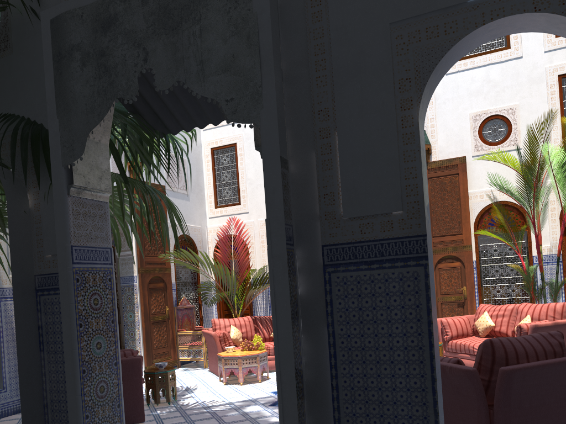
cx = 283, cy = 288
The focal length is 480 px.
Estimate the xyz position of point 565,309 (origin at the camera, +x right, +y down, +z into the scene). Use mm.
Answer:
(2661, 203, 4557)

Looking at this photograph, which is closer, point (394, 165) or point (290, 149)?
point (394, 165)

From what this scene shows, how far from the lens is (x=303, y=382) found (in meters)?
2.21

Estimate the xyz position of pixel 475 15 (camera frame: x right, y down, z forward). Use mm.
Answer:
(748, -1060, 1881)

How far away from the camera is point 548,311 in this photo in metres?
4.62

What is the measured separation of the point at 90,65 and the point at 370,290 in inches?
66.4

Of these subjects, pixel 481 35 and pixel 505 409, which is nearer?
pixel 481 35

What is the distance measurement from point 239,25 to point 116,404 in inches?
77.0

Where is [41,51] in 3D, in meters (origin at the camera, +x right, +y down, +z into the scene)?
(-1.40, -1.38, 2.81)

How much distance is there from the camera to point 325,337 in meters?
2.18

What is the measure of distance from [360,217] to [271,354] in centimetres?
402

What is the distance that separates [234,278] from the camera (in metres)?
6.41

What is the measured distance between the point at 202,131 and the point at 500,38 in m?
5.21

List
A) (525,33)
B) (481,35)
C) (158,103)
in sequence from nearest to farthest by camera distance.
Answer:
(481,35) < (158,103) < (525,33)

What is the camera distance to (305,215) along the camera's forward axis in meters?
2.20

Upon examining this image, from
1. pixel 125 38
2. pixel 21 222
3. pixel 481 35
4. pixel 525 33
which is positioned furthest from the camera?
pixel 525 33

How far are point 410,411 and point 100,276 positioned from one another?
1.70 meters

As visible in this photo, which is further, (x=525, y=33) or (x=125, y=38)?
(x=525, y=33)

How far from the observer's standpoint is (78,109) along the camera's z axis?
233 cm

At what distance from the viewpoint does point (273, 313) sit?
1.95m

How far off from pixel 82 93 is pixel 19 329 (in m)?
1.38

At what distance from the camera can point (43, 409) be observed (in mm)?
2899

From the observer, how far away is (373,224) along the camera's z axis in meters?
2.07
